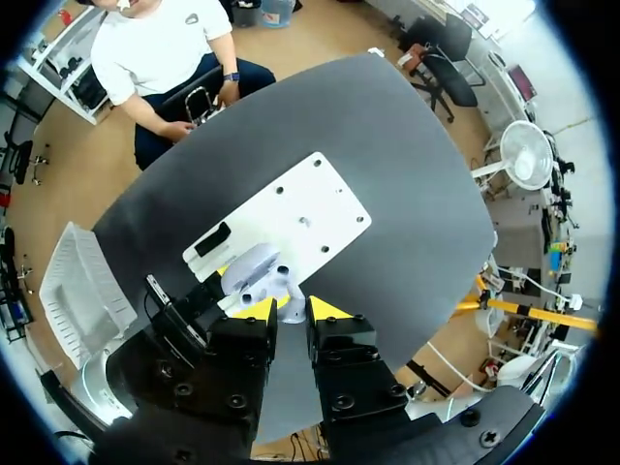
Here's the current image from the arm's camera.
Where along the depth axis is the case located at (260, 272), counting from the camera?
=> Somewhere near 13.8 cm.
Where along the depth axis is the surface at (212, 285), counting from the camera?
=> Somewhere near 14.2 cm.
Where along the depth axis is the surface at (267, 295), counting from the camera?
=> Somewhere near 14.1 cm.
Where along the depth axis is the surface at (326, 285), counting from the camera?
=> Somewhere near 33.9 cm.
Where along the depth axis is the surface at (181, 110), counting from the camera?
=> Somewhere near 57.5 cm.
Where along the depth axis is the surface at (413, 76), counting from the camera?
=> Somewhere near 129.5 cm.
